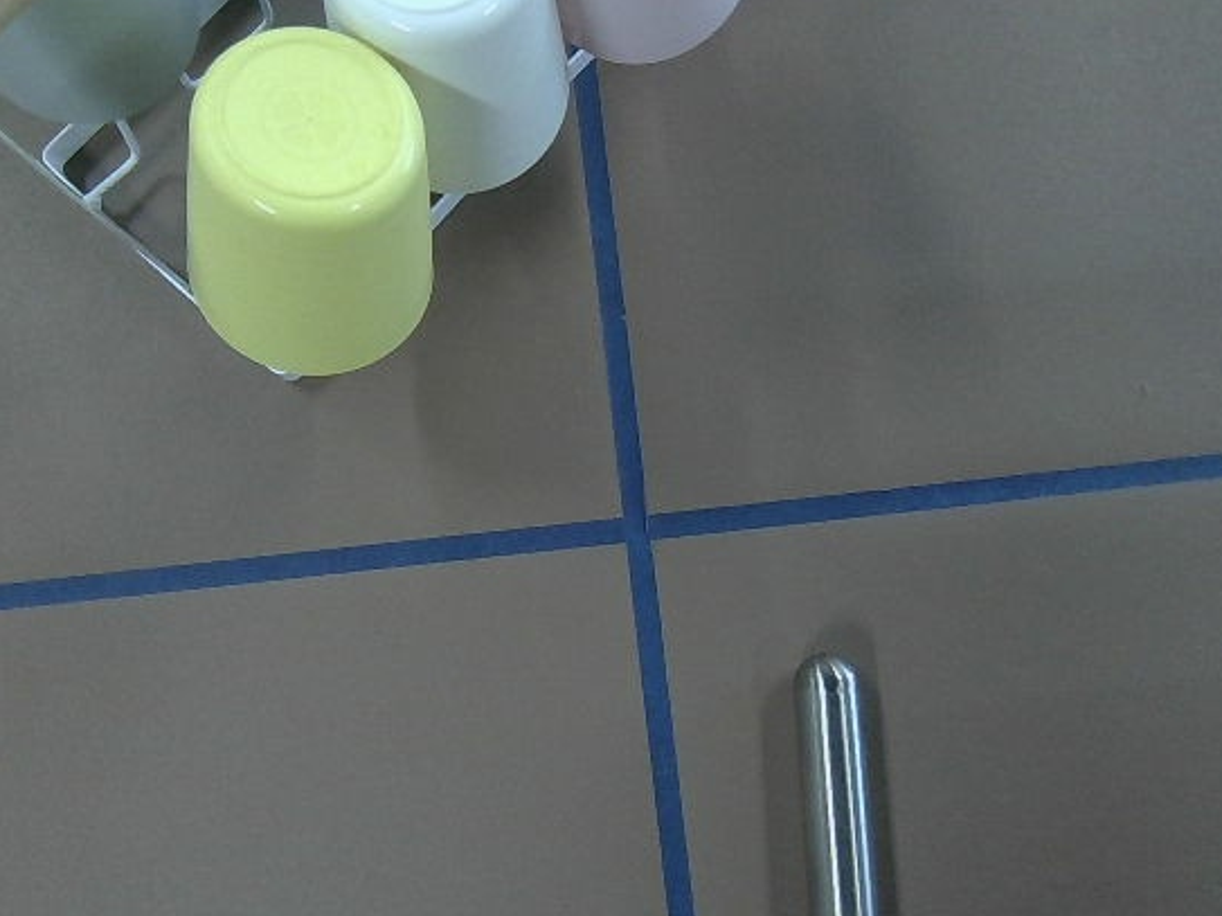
From the lens, the cup seen at (309, 226) is about 25.8 centimeters away.
The cup seen at (309, 226) is approximately 6.1 centimeters in width.
The overall length of the cup seen at (309, 226) works out to 9.7 centimeters.
